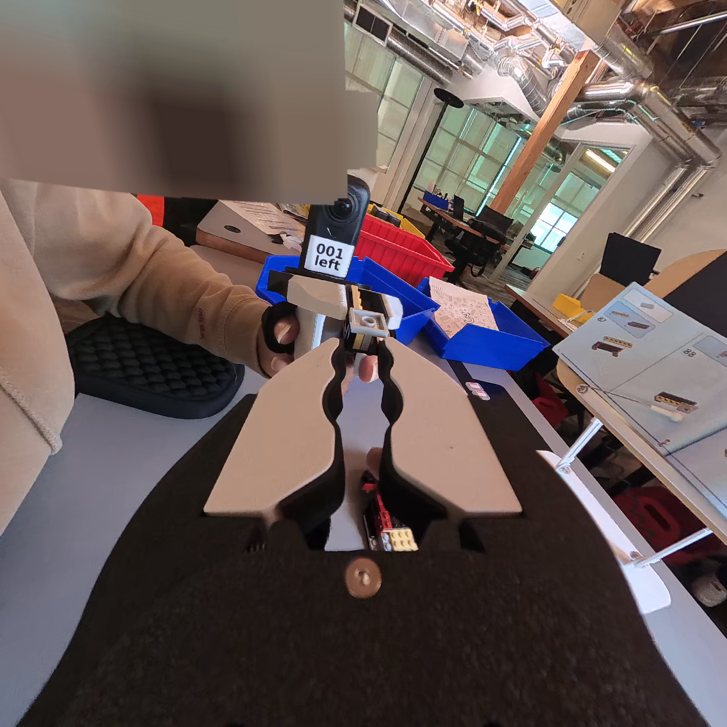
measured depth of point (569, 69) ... 136 inches.
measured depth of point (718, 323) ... 13 inches.
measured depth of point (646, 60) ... 121 inches.
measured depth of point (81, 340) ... 13 inches.
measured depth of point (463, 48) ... 192 inches.
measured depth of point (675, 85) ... 127 inches.
